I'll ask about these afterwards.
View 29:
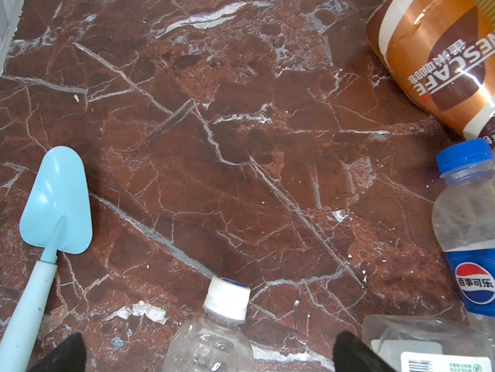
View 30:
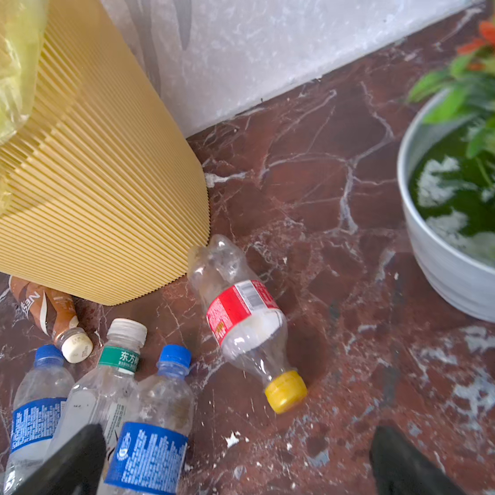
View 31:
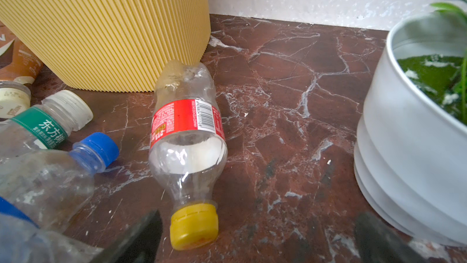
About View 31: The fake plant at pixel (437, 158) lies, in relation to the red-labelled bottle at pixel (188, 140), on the right side of it in the image.
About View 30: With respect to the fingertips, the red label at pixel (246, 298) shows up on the right side of the frame.
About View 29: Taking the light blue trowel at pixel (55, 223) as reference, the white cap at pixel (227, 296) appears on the right side in the photo.
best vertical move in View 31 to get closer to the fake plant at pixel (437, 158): up
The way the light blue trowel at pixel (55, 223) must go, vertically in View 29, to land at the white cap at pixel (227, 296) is down.
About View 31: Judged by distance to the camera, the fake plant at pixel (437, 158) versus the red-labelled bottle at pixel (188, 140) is closer.
